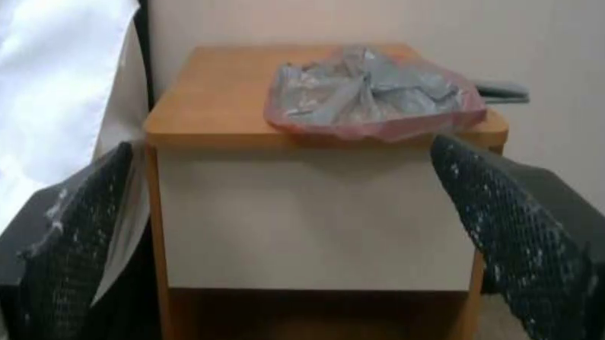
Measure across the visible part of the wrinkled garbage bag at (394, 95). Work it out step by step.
Physical size ≈ 23.8 cm
Edge pixels: (271, 88), (482, 100)
Apparent size = √((482 − 271)² + (100 − 88)²) = 211 px
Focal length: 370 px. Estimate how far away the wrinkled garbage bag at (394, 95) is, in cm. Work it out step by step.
Distance = focal length × physical size / apparent size = 370 × 23.8 / 211 = 41.7 cm
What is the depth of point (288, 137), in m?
0.401
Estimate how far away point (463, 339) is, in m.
0.474
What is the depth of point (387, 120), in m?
0.381
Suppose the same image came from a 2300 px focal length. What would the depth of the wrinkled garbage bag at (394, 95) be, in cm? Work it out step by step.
Distance = focal length × physical size / apparent size = 2300 × 23.8 / 211 = 259.4 cm
